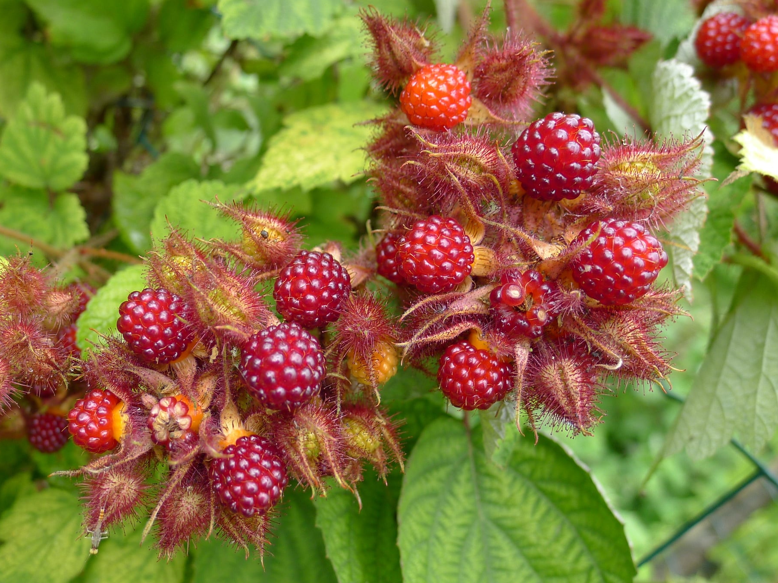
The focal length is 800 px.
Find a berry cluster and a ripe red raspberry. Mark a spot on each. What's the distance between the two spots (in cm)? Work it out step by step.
Berry cluster: at (517, 232), depth ≈ 11.3 cm
Ripe red raspberry: at (618, 262), depth ≈ 10.5 cm
Offset in the image plane ≈ 1.2 cm
Depth offset = 11.3 − 10.5 = 0.8 cm
Total distance = √(offset in the image plane² + depth offset²) = √(1.2² + 0.8²) = 1.4 cm
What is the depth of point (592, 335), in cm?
11.2
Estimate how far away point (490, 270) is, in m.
0.116
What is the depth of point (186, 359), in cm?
11.5
